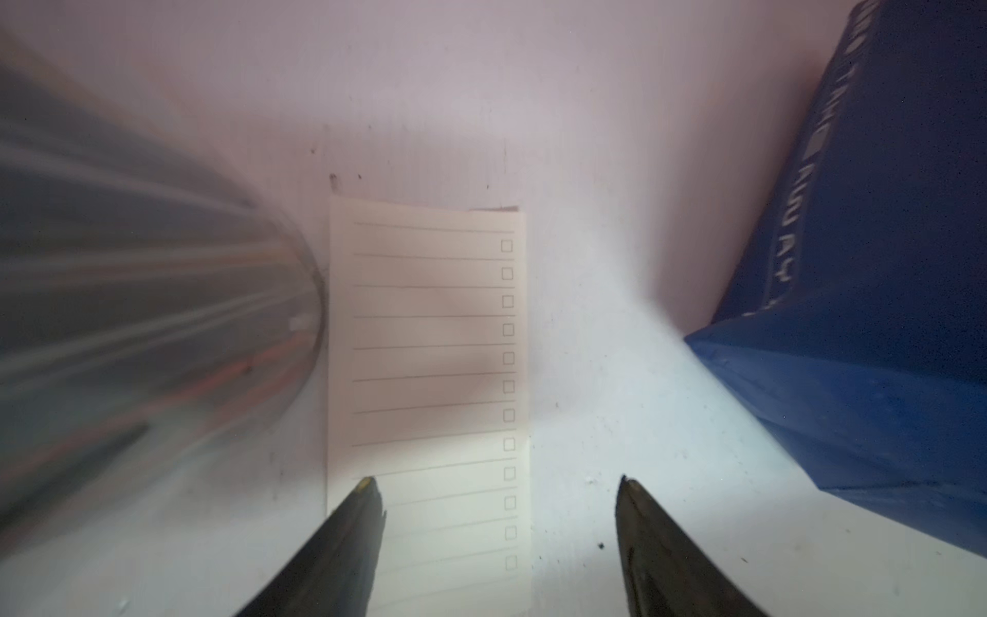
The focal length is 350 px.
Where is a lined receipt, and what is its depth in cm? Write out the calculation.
Location: (427, 348)
Opposite edges: (328, 406), (529, 406)
Size in the image = 529 - 328 = 201 px
True size ≈ 7.1 cm
Distance from the camera = focal length · true size / size in the image = 350 · 7.1 / 201 = 12.4 cm
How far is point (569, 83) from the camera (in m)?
0.147
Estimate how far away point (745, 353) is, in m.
0.118
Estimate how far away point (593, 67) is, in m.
0.151
